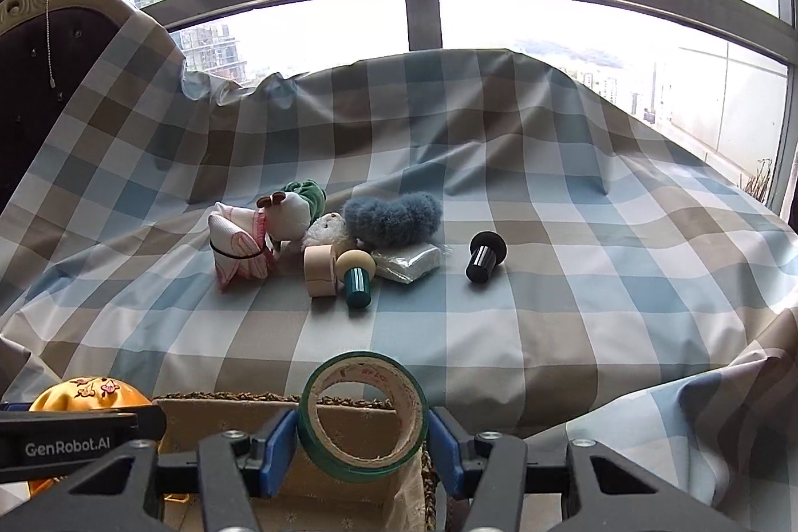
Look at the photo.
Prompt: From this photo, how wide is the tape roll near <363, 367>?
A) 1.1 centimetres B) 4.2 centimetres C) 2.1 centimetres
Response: B) 4.2 centimetres

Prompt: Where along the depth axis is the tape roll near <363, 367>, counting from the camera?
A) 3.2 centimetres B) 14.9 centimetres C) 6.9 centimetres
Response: B) 14.9 centimetres

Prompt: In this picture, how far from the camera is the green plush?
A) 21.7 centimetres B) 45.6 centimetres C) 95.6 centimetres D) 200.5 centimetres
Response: B) 45.6 centimetres

